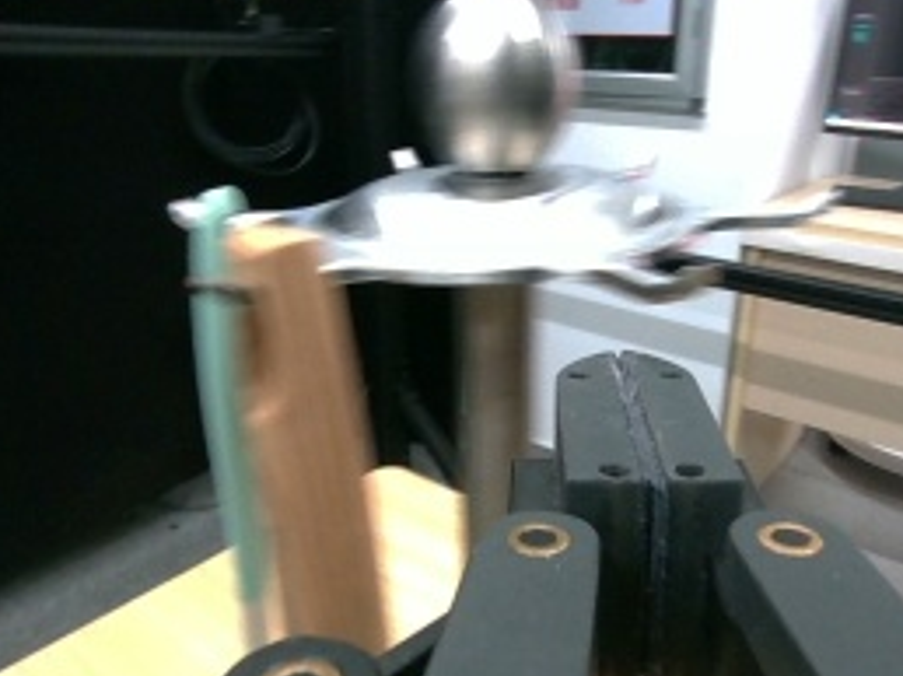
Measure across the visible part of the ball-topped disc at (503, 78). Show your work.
Actual size ≈ 2.9 cm
Edge pixels: (421, 78), (575, 78)
Size in the image = 575 − 421 = 154 px
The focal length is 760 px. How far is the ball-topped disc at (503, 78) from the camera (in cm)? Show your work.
Depth = focal length × actual size ÷ size in the image = 760 × 2.9 ÷ 154 = 14.3 cm
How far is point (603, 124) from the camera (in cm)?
158.6
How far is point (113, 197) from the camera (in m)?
1.384
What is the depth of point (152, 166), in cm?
142.1
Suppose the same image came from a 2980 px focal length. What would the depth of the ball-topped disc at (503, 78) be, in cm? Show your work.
Depth = focal length × actual size ÷ size in the image = 2980 × 2.9 ÷ 154 = 56.1 cm
